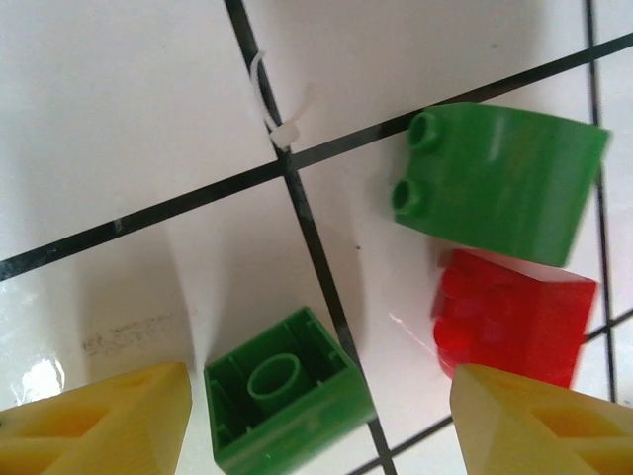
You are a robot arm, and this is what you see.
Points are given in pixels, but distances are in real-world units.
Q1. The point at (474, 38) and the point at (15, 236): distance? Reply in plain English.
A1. The estimated distance from the point at (15, 236) to the point at (474, 38) is 11.8 cm.

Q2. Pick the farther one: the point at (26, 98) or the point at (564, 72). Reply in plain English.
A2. Out of the point at (26, 98) and the point at (564, 72), the one further from the camera is the point at (564, 72).

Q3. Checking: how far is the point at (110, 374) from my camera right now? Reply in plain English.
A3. In this image, the depth of the point at (110, 374) is roughly 9.2 cm.

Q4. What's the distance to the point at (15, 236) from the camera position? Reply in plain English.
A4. The camera is separated from the point at (15, 236) by 7.9 cm.

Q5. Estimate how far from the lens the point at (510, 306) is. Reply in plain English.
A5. In camera coordinates, the point at (510, 306) has a depth of 9.9 cm.

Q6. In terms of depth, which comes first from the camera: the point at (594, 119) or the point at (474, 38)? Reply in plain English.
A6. Of the point at (594, 119) and the point at (474, 38), the lower depth value goes to the point at (474, 38).

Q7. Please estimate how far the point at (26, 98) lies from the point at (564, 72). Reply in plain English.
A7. The direct distance between the point at (26, 98) and the point at (564, 72) works out to 13.8 cm.

